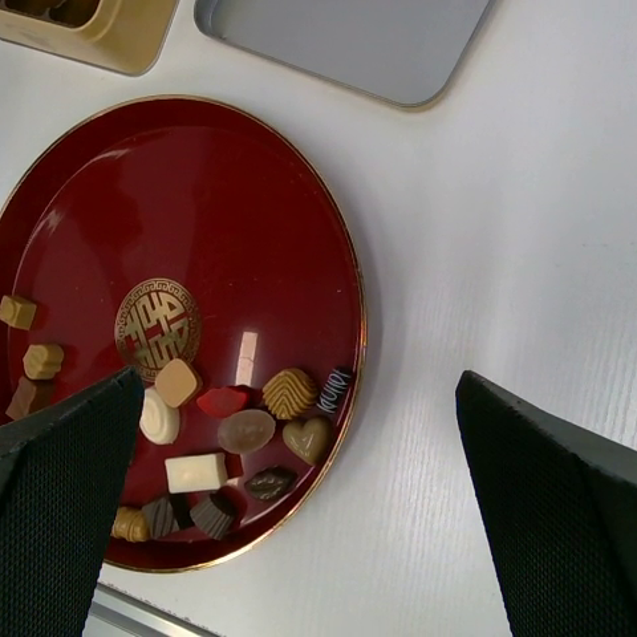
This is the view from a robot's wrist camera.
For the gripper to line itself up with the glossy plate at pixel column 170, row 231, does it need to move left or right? left
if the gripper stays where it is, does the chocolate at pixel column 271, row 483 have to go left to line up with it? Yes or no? no
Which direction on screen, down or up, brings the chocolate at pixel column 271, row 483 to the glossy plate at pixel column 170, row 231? up
